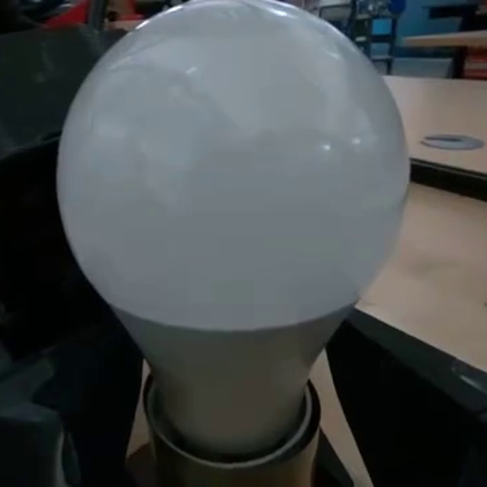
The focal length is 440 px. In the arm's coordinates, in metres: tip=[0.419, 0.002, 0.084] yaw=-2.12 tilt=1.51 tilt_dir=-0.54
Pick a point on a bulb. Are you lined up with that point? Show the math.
Bulb: at (233, 164)
Spot straight below the gripper: below the picture
Error right in the picture ≈ 0.000 m
Error up in the picture ≈ -0.035 m, after correcting for the viewing angle (in raw pixels, the point is above the landing spot)
Picture right, in the arm's axes = (cos(yaw), sin(yaw)) = (cos(-2.12), sin(-2.12)) = (-0.522, -0.853)
Picture up, in the arm's axes = (-sin(yaw), cos(yaw)) = (0.853, -0.522)
Move = error right · picture right + error up · picture up = 0.000 · (-0.522, -0.853) + (-0.035) · (0.853, -0.522) = (-0.030, 0.018) m
Target = tip + move = (0.419, 0.002) + (-0.030, 0.018) = (0.389, 0.020) m
Length of the move = √((-0.030)² + 0.018²) = 0.035 m
Lined up (within 0.02 m)? 0.035 ≥ 0.02, so no
